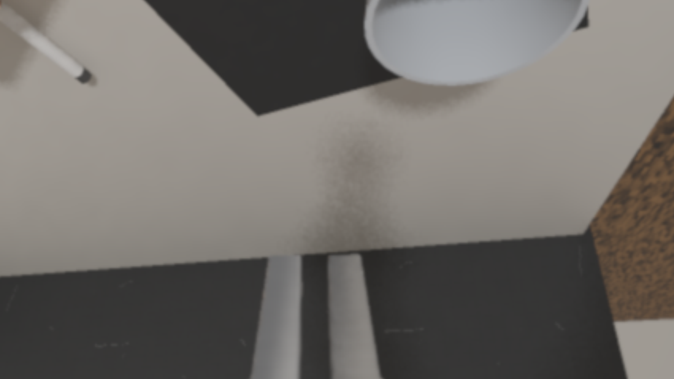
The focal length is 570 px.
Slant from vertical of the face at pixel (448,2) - 8°
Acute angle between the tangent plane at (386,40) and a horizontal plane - 82°
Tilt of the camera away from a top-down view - 64°
